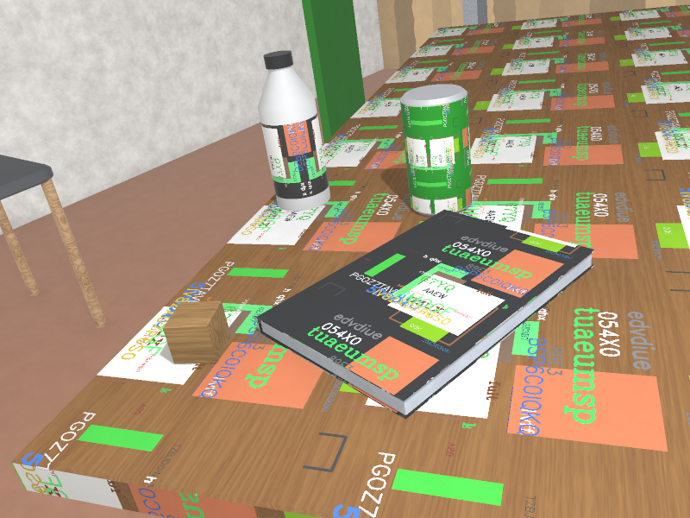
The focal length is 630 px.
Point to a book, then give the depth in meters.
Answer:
[424,306], 0.483 meters

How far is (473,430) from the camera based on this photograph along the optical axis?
0.384 meters

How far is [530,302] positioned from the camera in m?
0.475

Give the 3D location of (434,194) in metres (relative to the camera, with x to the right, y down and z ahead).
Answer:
(0.090, -0.065, 0.641)

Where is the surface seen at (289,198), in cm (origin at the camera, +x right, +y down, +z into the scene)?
(-6.3, -6.9, 71.5)

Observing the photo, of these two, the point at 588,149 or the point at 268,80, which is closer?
the point at 268,80

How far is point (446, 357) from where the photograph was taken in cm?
42.4

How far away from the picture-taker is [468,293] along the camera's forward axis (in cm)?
48.9

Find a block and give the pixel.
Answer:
(197, 332)

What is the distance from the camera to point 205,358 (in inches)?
18.92

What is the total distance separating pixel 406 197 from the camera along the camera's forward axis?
712 mm

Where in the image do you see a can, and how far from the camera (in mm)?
(437, 148), 616 mm

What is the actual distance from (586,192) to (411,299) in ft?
0.910

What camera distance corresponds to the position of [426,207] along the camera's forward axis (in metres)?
0.652

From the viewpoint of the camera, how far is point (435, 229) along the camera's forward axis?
0.596 metres

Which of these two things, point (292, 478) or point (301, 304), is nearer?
point (292, 478)

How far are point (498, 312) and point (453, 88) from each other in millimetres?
263

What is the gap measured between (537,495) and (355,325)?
0.182 meters

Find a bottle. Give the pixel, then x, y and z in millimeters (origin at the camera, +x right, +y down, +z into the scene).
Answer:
(292, 136), at (-56, -131, 679)

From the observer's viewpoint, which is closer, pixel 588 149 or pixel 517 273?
pixel 517 273

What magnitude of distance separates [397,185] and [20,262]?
156.4cm
